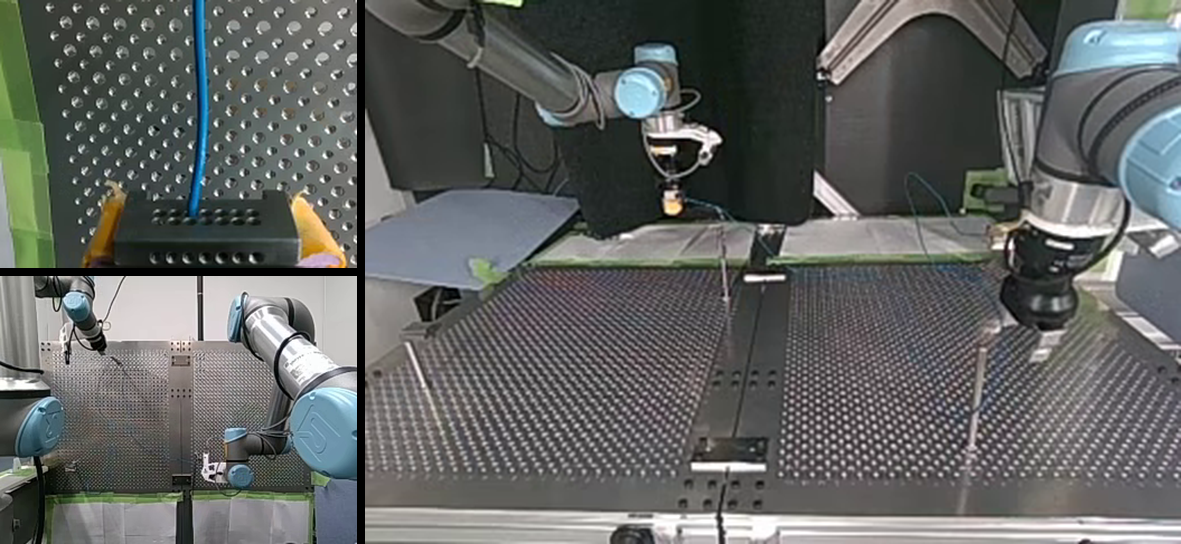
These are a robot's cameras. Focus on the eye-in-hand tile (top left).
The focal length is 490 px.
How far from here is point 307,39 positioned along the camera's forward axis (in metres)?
0.325

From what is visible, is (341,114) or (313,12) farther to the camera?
(341,114)

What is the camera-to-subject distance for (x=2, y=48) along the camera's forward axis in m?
0.375

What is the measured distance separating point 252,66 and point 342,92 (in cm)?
6.5

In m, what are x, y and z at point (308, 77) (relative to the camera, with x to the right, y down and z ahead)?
(0.089, -0.038, 0.333)

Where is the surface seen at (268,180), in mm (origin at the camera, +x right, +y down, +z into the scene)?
(69, 36, 372)

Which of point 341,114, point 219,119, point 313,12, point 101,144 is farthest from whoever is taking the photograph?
point 101,144

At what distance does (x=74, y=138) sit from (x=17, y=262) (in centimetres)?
15.3

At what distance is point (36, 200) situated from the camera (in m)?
0.429

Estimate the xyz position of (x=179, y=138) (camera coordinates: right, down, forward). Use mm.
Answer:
(1, 3, 373)

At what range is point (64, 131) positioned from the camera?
39.4cm

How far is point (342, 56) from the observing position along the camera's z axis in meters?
0.322

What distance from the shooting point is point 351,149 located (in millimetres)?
347

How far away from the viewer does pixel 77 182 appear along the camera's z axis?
414 mm

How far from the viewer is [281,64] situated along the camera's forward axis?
13.11 inches

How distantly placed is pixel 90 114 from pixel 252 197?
141 millimetres

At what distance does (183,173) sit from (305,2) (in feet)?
0.515

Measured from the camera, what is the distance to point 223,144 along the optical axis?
0.367 metres

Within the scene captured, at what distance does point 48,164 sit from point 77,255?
0.094 m

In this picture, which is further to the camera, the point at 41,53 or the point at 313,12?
the point at 41,53

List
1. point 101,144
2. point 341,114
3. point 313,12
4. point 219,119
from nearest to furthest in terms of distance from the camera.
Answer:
point 313,12, point 341,114, point 219,119, point 101,144

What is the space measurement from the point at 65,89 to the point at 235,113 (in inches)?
5.16

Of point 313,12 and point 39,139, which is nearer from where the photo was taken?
point 313,12
